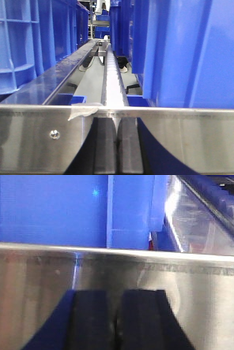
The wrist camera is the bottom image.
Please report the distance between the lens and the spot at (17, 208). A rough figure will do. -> 0.23 meters.
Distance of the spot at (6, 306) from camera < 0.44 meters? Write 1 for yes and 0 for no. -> 1
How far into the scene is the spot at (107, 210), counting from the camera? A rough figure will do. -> 0.23 meters.
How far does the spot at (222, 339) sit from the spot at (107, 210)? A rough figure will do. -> 0.10 meters.
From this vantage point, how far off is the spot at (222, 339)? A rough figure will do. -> 0.23 meters.
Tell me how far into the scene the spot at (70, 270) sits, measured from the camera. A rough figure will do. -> 0.22 meters.
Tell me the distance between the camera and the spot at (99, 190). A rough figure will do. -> 0.23 meters.
